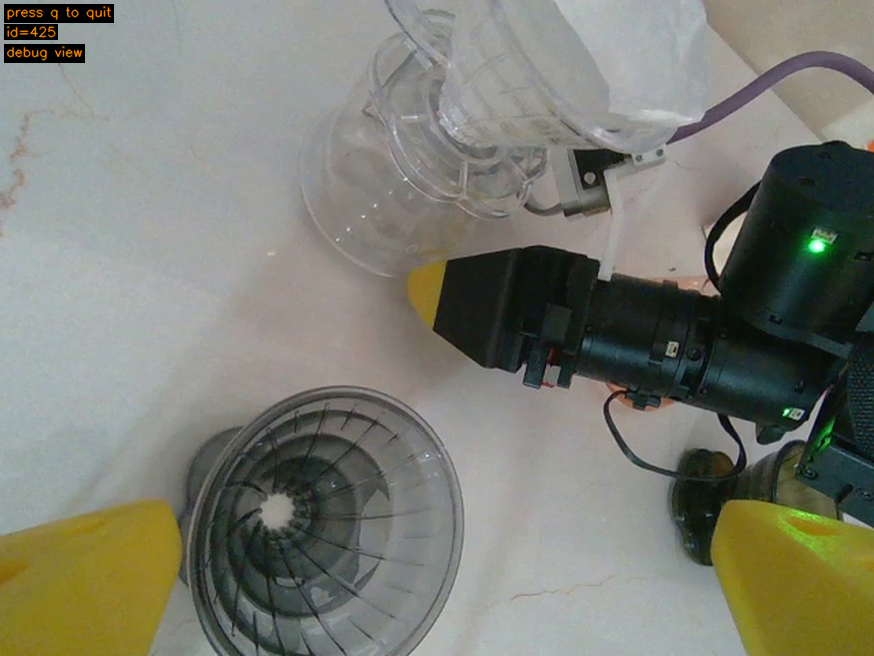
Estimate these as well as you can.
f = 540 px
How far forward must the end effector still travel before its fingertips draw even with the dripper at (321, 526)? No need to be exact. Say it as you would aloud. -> Twelve centimetres
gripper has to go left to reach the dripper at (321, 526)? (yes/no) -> Yes
